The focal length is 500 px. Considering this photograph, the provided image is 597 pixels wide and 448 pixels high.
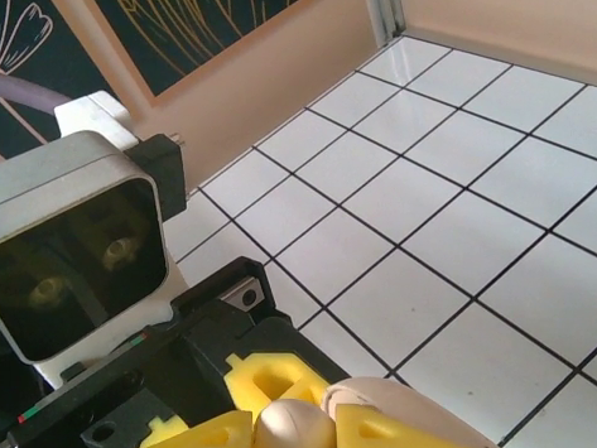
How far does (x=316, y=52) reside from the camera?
0.81 m

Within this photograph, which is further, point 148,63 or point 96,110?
point 148,63

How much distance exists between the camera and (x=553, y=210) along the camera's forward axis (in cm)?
48.6

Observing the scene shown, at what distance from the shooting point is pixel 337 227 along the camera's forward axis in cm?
56.8

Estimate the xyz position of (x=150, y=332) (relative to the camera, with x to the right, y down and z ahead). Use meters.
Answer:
(-0.045, 0.033, 0.149)

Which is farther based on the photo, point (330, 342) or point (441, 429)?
point (330, 342)

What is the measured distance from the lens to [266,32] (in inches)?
29.60

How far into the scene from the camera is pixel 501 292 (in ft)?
1.46

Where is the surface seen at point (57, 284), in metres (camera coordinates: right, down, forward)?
(-0.052, 0.013, 0.105)

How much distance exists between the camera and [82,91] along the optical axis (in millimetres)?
643

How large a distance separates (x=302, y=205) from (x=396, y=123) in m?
0.17

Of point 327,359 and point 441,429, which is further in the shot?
point 327,359

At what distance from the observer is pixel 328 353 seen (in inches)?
18.12

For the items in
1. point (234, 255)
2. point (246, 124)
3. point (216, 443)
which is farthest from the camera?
point (246, 124)

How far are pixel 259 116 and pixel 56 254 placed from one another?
72.0cm

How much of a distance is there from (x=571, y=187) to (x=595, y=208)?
3.5 centimetres

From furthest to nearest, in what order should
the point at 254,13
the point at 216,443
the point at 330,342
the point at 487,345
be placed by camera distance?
the point at 254,13, the point at 330,342, the point at 487,345, the point at 216,443

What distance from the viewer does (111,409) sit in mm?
135

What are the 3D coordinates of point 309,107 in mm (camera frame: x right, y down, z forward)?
(16, -172, 754)

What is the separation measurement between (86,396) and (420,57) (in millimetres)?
715

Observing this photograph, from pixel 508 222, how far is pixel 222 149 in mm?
439

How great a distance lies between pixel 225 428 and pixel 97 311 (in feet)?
0.18

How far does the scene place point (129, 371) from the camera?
0.14m
